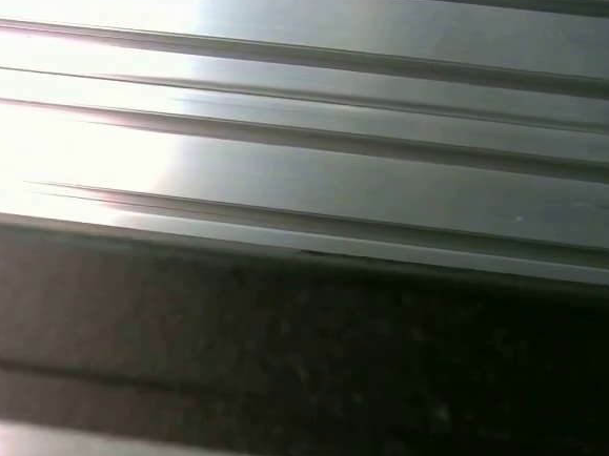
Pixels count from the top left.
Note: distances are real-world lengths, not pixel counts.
Distance (pixel (269, 6), pixel (319, 71))	3.8 centimetres
pixel (269, 6) depth estimate	19.2 centimetres
pixel (309, 75) camera distance	19.3 centimetres
d(pixel (309, 75), pixel (272, 47))	2.2 centimetres
lens-to-pixel (272, 47) distance	19.4 centimetres
